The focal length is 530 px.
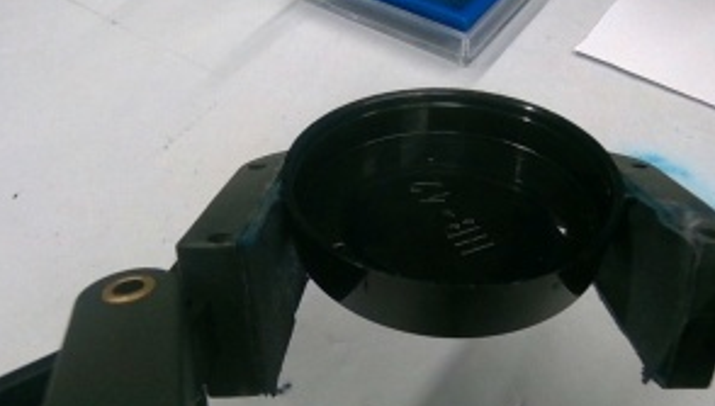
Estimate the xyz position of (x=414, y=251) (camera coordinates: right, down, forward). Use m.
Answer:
(0.010, 0.008, 0.088)

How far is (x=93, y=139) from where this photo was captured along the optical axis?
0.680ft

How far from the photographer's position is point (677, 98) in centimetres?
16.8

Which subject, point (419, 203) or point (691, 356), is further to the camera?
point (419, 203)

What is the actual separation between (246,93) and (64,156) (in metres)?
0.069

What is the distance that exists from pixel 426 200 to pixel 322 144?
0.067 feet

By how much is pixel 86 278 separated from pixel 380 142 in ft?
0.390

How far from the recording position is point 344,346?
14.1 cm

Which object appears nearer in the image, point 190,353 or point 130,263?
point 190,353

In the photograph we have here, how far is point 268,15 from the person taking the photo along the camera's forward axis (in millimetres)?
234

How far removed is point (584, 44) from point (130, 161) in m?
0.170

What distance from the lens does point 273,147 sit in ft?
0.620

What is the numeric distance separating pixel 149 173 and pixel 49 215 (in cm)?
3.5

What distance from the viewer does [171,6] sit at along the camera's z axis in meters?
0.252

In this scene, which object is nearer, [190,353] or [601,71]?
[190,353]

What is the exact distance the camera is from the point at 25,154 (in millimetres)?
209

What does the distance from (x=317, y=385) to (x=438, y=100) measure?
81mm

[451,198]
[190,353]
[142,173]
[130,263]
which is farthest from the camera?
[142,173]

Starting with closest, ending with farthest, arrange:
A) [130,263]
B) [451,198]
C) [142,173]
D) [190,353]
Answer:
[190,353] → [451,198] → [130,263] → [142,173]

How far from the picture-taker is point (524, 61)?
191 mm

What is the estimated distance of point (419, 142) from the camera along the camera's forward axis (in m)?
0.097

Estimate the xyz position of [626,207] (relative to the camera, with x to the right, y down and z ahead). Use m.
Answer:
(0.042, 0.001, 0.079)

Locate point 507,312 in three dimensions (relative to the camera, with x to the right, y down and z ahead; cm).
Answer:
(2.0, 1.5, 6.8)
